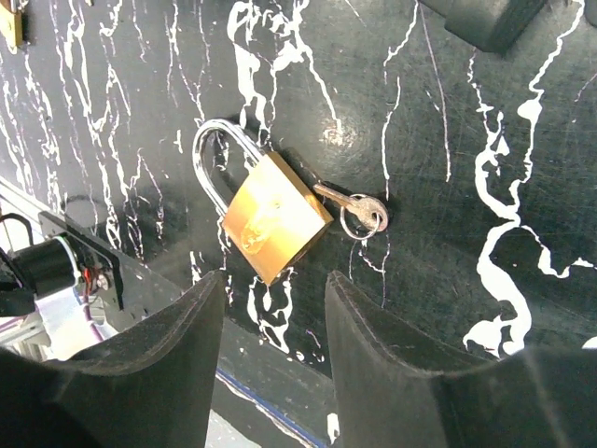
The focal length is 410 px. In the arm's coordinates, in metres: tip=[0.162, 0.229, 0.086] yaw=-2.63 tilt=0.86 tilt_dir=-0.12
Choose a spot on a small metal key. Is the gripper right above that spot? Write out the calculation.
Small metal key: pixel (364, 205)
Going straight down, the gripper lands at: (362, 220)
Gap right in the image ≈ 0.001 m
Gap up in the image ≈ 0.008 m
Image right, in the arm's axes = (cos(yaw), sin(yaw)) = (cos(-2.63), sin(-2.63)) = (-0.872, -0.490)
Image up, in the arm's axes = (-sin(yaw), cos(yaw)) = (0.490, -0.872)
Move = gap right · image right + gap up · image up = 0.001 · (-0.872, -0.490) + 0.008 · (0.490, -0.872) = (0.003, -0.007) m
Goal = tip + move = (0.162, 0.229) + (0.003, -0.007) = (0.165, 0.222) m
Distance to move = √(0.003² + (-0.007)²) = 0.008 m
Lined up (within 0.02 m)? 0.008 < 0.02, so yes
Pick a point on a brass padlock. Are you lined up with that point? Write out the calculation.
Brass padlock: pixel (276, 217)
Going straight down, the gripper lands at: (362, 220)
Gap right in the image ≈ -0.044 m
Gap up in the image ≈ -0.006 m
Image right, in the arm's axes = (cos(yaw), sin(yaw)) = (cos(-2.63), sin(-2.63)) = (-0.872, -0.490)
Image up, in the arm's axes = (-sin(yaw), cos(yaw)) = (0.490, -0.872)
Move = gap right · image right + gap up · image up = -0.044 · (-0.872, -0.490) + (-0.006) · (0.490, -0.872) = (0.035, 0.027) m
Goal = tip + move = (0.162, 0.229) + (0.035, 0.027) = (0.197, 0.256) m
Distance to move = √(0.035² + 0.027²) = 0.044 m
Lined up (within 0.02 m)? 0.044 ≥ 0.02, so no
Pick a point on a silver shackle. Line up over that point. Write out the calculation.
Silver shackle: pixel (215, 125)
Going straight down, the gripper lands at: (362, 220)
Gap right in the image ≈ -0.099 m
Gap up in the image ≈ 0.035 m
Image right, in the arm's axes = (cos(yaw), sin(yaw)) = (cos(-2.63), sin(-2.63)) = (-0.872, -0.490)
Image up, in the arm's axes = (-sin(yaw), cos(yaw)) = (0.490, -0.872)
Move = gap right · image right + gap up · image up = -0.099 · (-0.872, -0.490) + 0.035 · (0.490, -0.872) = (0.103, 0.018) m
Goal = tip + move = (0.162, 0.229) + (0.103, 0.018) = (0.265, 0.247) m
Distance to move = √(0.103² + 0.018²) = 0.105 m
Lined up already (within 0.02 m)? 0.105 ≥ 0.02, so no
